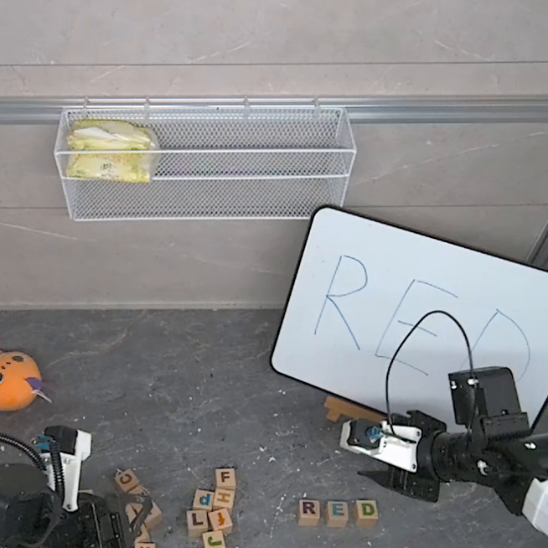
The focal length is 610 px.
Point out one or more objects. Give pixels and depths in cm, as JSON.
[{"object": "white wire mesh basket", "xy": [105, 176], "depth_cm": 88.1}]
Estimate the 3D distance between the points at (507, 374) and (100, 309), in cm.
79.6
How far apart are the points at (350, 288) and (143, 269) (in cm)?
42.6
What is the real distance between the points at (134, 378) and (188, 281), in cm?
23.4
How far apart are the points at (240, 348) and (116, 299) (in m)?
0.29
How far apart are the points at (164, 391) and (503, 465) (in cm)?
62.5
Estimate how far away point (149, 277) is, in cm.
124.1
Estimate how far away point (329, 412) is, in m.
1.05
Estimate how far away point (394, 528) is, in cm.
93.9
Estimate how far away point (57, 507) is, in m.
0.67
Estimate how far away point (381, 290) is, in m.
0.93
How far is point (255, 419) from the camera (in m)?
1.06
